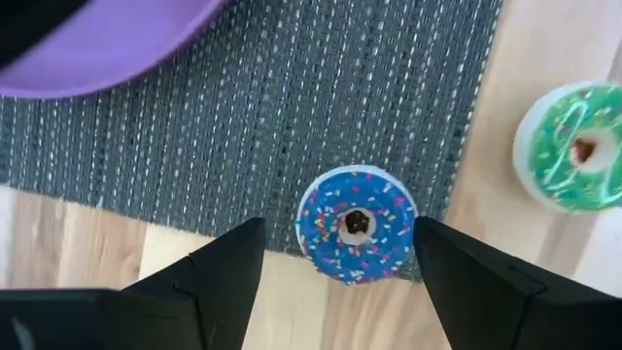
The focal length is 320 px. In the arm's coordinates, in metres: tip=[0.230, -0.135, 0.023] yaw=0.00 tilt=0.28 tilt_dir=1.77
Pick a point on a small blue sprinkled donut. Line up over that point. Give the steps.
Small blue sprinkled donut: at (357, 223)
Going straight down, the gripper lands at: (342, 230)
Offset right in the picture ≈ 0.005 m
Offset up in the picture ≈ 0.003 m
Picture right, in the arm's axes = (cos(yaw), sin(yaw)) = (cos(0.00), sin(0.00)) = (1.000, 0.000)
Picture up, in the arm's axes = (-sin(yaw), cos(yaw)) = (0.000, 1.000)
Move = offset right × picture right + offset up × picture up = 0.005 × (1.000, 0.000) + 0.003 × (0.000, 1.000) = (0.005, 0.003) m
New position = tip + move = (0.230, -0.135) + (0.005, 0.003) = (0.235, -0.132) m
Distance to move = √(0.005² + 0.003²) = 0.006 m
Lined up before the move (within 0.02 m)? 0.006 < 0.02, so yes
